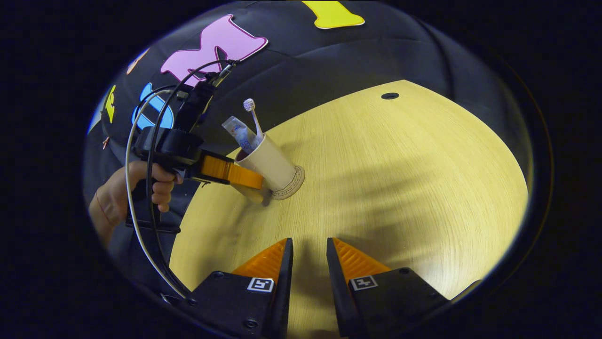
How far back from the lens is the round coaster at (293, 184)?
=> 27.8 centimeters
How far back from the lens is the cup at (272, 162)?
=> 24.0 centimeters
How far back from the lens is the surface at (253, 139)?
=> 22.6 centimeters
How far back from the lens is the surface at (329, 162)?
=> 27.5 centimeters
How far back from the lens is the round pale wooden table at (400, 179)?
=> 17.7 centimeters
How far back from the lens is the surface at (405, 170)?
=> 17.9 centimeters
